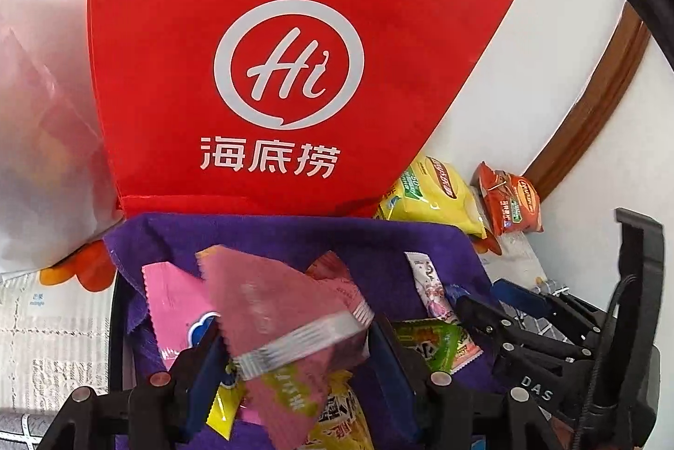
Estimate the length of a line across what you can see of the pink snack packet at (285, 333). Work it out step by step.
Physical size ≈ 4.7 cm
Opposite edges: (231, 357), (347, 307)
Size in the image = sqrt((347 - 231)^2 + (357 - 307)^2) = 126 px
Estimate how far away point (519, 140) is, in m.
0.37
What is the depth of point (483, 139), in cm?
35.8
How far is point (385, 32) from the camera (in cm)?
11.7
